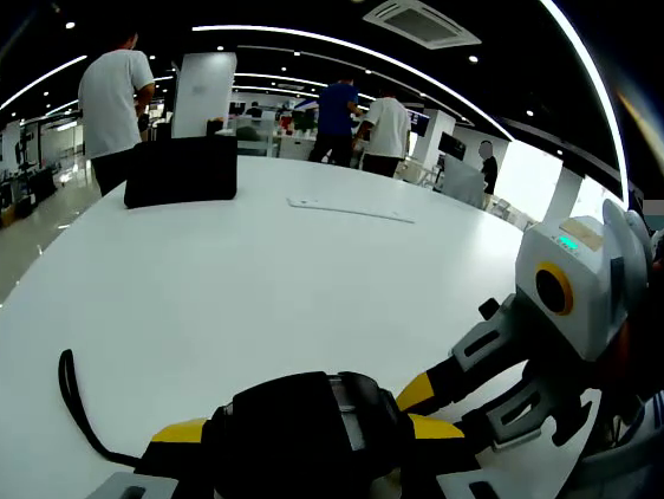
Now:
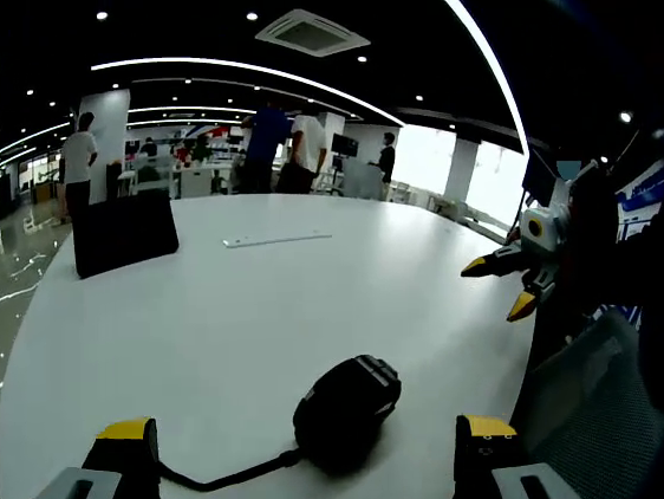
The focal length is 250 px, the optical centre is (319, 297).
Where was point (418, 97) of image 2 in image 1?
[529, 112]
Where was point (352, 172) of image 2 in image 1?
[455, 175]
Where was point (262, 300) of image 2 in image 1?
[300, 267]
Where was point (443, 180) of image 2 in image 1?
[544, 208]
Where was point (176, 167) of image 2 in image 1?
[277, 132]
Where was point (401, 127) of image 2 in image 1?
[509, 141]
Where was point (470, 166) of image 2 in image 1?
[572, 200]
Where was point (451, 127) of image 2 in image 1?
[559, 152]
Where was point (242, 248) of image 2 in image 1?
[306, 210]
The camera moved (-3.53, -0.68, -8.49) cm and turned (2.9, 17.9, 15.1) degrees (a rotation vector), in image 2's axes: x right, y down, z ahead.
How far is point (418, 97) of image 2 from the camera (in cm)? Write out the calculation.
In image 1: (529, 112)
Lens distortion: too large to triangulate
Estimated depth ≈ 394.0 cm
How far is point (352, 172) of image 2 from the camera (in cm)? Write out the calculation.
In image 1: (455, 175)
Lens distortion: too large to triangulate
Estimated depth ≈ 201.2 cm
